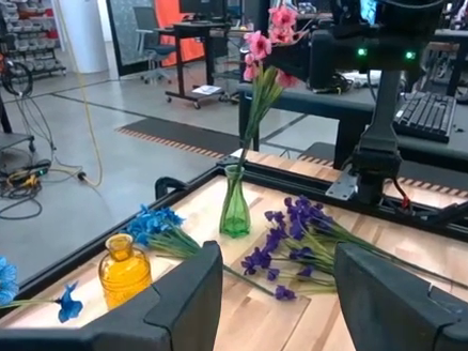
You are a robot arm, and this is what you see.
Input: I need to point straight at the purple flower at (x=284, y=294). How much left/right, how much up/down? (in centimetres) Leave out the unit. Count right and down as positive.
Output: +4.3, +26.3
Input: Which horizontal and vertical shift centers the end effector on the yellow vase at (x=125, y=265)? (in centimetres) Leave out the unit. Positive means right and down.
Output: -16.7, +17.6
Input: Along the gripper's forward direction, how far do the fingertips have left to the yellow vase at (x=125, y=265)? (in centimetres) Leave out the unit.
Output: 28.2
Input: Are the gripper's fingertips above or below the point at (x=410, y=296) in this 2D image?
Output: above
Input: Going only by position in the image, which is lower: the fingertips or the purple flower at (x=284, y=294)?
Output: the purple flower at (x=284, y=294)
